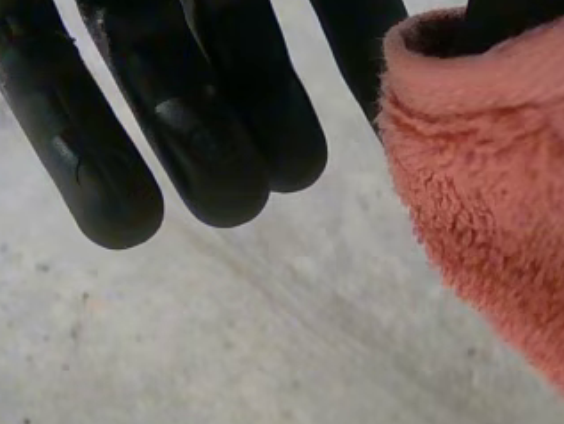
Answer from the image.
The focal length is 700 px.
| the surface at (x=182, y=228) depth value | 32 in. |
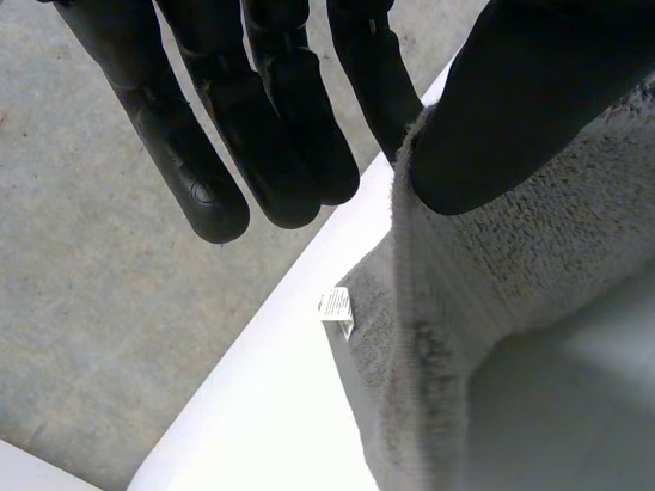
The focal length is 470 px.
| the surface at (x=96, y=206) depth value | 24 in. |
